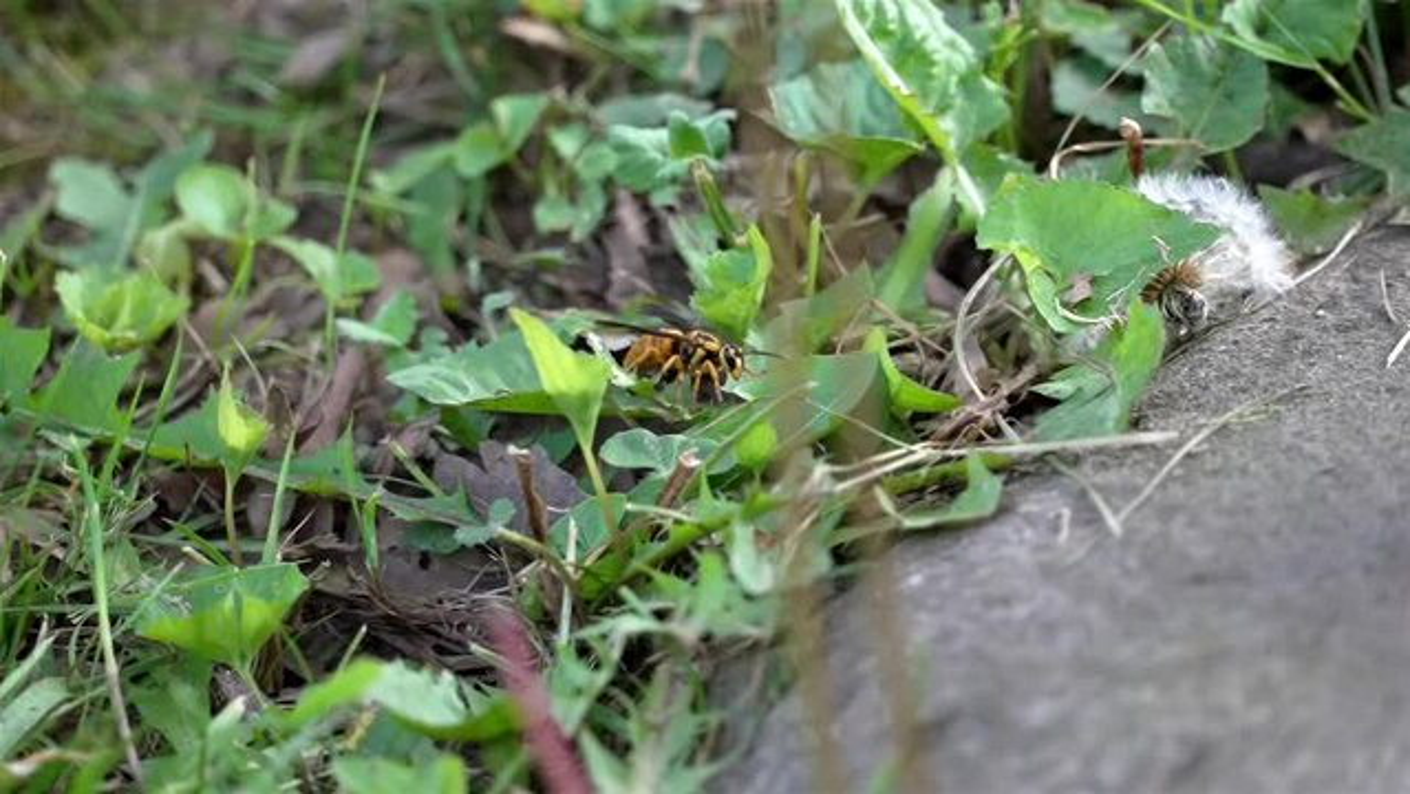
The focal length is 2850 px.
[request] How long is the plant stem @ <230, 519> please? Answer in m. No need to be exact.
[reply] 0.01 m
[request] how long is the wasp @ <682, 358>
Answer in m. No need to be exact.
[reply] 0.02 m
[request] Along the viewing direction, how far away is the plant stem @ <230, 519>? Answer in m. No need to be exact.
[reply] 0.34 m
